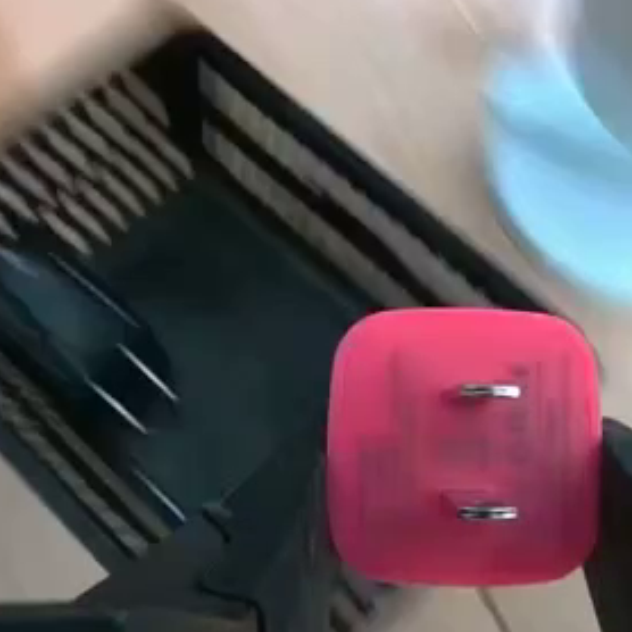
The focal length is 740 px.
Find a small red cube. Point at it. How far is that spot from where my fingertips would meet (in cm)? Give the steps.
Where the fingertips would meet: at (471, 461), depth ≈ 10.9 cm
Small red cube: at (460, 446), depth ≈ 9.0 cm
Ahead = object depth − fingertip depth = 9.0 − 10.9 = -1.9 cm
Right of the fingertips ≈ -0.3 cm
Down from the fingertips ≈ -0.5 cm
Distance = √(ahead² + right² + down²) = √((-1.9)² + (-0.3)² + (-0.5)²) = 2.0 cm
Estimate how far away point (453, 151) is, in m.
0.263
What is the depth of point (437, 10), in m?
0.287
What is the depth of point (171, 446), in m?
0.213
